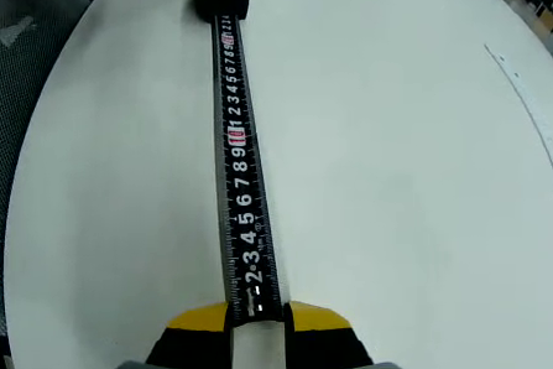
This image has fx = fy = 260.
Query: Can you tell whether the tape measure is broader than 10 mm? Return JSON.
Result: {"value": true}
